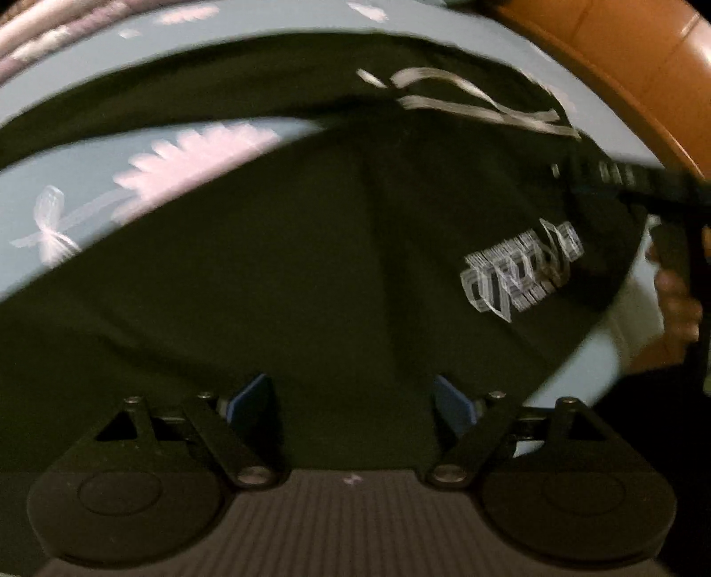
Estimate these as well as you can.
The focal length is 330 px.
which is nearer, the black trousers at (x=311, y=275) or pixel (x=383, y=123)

the black trousers at (x=311, y=275)

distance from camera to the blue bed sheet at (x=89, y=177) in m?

approx. 0.204m

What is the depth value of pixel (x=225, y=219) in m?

approx. 0.194m

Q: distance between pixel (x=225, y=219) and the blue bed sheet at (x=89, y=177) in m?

approx. 0.156m

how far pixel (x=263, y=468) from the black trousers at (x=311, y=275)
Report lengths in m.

approx. 0.135m

